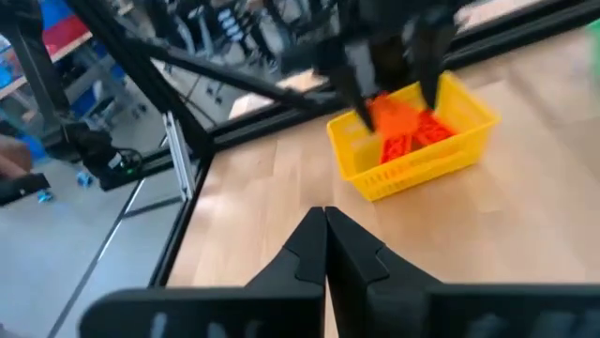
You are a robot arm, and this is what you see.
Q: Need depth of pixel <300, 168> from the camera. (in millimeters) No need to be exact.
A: 436 mm.
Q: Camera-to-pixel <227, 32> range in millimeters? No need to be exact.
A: 1754 mm.
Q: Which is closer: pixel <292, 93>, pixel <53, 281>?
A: Pixel <292, 93>.
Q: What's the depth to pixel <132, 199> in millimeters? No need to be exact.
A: 2410 mm.
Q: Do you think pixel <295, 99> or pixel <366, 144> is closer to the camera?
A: Pixel <366, 144>.
